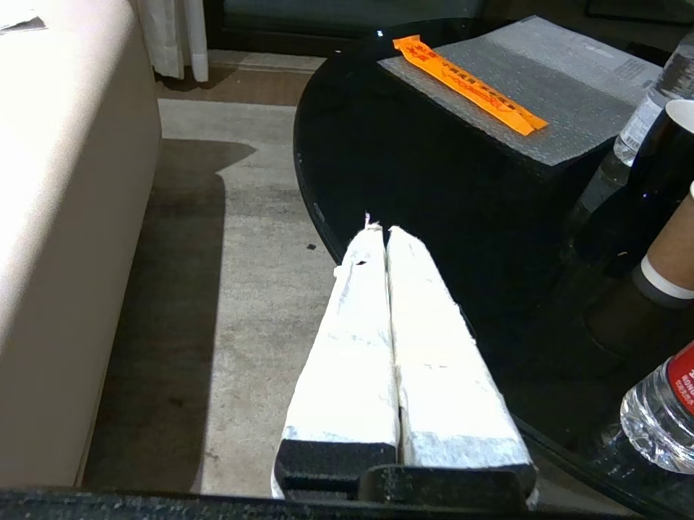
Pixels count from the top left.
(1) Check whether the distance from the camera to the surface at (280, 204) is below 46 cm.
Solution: Nope
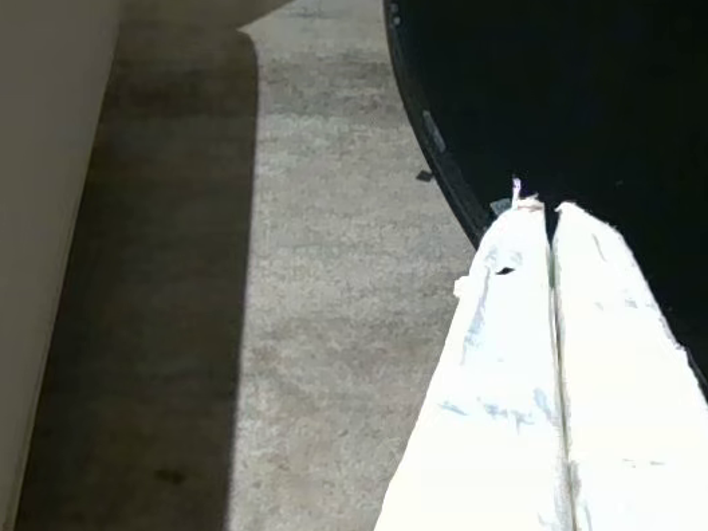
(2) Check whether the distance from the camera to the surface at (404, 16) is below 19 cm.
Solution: Nope
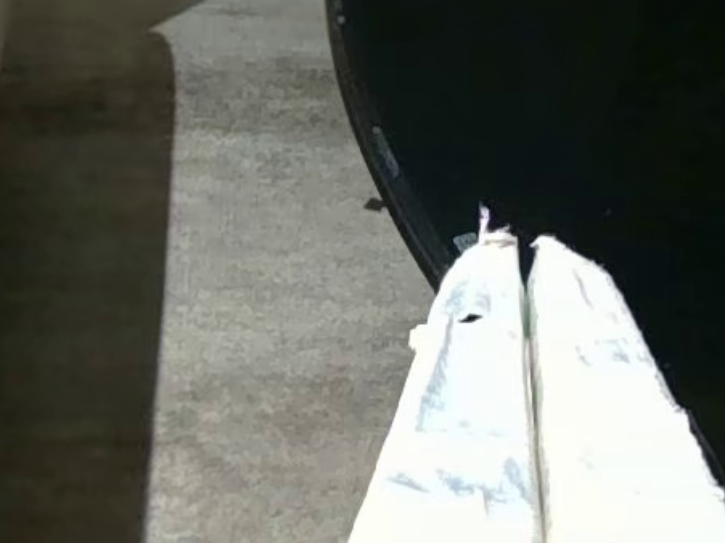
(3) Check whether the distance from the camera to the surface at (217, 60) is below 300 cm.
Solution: Yep
